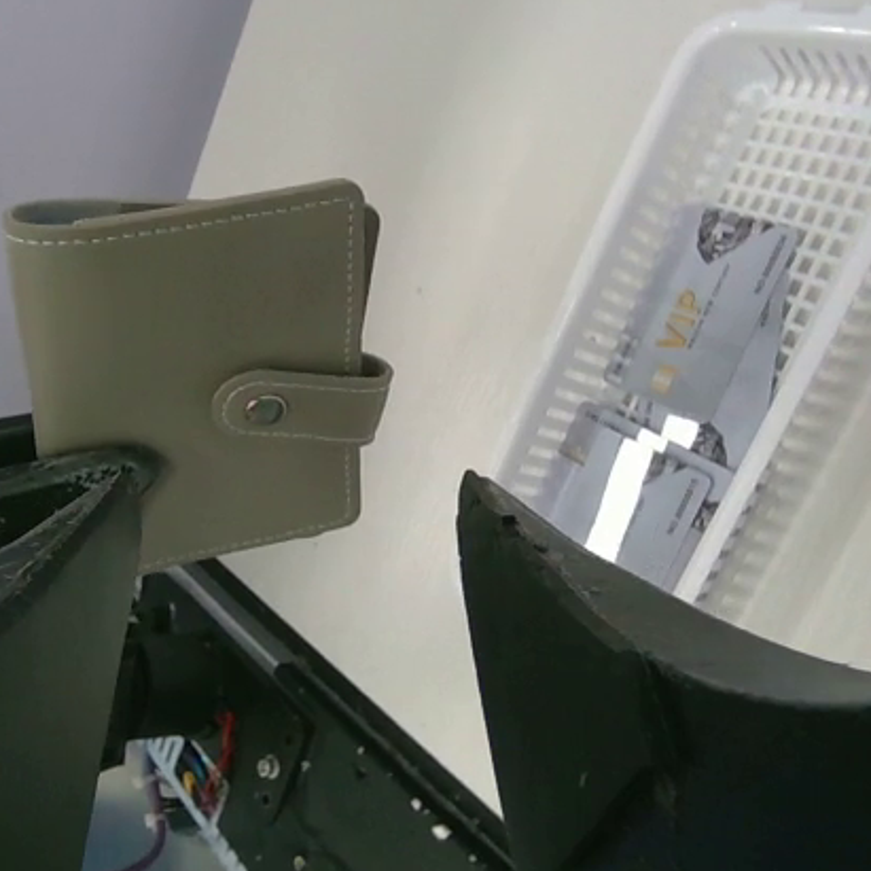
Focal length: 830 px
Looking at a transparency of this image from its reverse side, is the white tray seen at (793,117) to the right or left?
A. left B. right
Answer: A. left
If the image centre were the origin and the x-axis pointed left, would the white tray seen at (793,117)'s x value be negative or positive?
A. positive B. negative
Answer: B. negative
